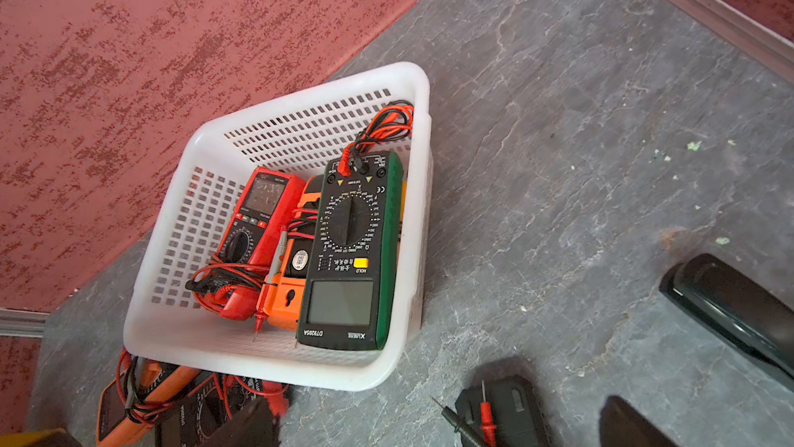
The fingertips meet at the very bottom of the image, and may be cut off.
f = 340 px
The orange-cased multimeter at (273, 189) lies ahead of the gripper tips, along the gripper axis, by 32.5 cm.
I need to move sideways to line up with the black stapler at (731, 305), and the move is 18.5 cm right.
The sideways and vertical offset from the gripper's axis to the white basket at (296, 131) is 16.5 cm left and 0.6 cm up.
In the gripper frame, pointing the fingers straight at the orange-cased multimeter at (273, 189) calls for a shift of 19.8 cm left and 5.6 cm down.
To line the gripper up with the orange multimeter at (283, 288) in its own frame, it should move 15.9 cm left and 12.3 cm down.
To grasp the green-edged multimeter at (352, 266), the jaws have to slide left.
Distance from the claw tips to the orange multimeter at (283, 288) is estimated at 30.2 cm.
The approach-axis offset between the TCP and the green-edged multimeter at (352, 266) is 18.4 cm.
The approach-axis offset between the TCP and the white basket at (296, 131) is 34.2 cm.
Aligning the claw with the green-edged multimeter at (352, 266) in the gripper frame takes 7.0 cm left and 6.9 cm down.
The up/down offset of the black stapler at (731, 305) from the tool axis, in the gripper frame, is 4.5 cm down.
